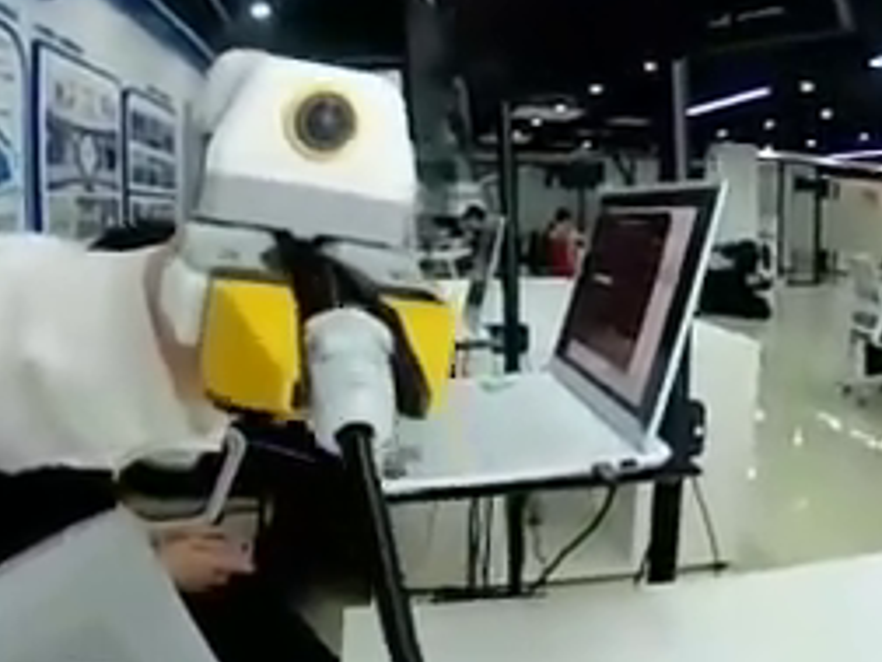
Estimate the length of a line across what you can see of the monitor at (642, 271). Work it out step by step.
True size: about 22.8 cm
Endpoints: (603, 403), (667, 188)
Size in the image = sqrt((667 - 603)^2 + (403 - 188)^2) = 224 px
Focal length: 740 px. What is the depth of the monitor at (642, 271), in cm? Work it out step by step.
Depth = focal length * true size / size in the image = 740 * 22.8 / 224 = 75.3 cm
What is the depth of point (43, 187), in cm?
225.8
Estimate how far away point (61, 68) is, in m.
2.32
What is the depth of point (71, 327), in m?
0.32
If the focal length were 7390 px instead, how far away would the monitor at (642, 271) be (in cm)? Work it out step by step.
Depth = focal length * true size / size in the image = 7390 * 22.8 / 224 = 752.2 cm
